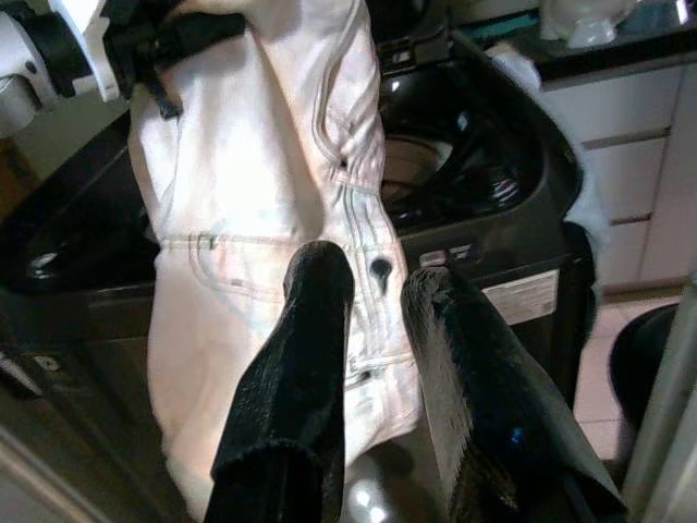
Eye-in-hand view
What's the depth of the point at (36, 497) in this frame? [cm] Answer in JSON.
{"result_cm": 44.2}

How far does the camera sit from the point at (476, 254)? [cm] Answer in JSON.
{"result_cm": 32.0}

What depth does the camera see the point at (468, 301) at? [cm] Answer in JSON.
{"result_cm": 7.7}

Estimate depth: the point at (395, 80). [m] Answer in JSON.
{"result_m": 0.584}

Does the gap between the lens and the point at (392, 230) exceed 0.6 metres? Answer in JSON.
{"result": false}

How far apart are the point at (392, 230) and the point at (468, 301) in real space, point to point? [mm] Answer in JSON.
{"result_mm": 247}

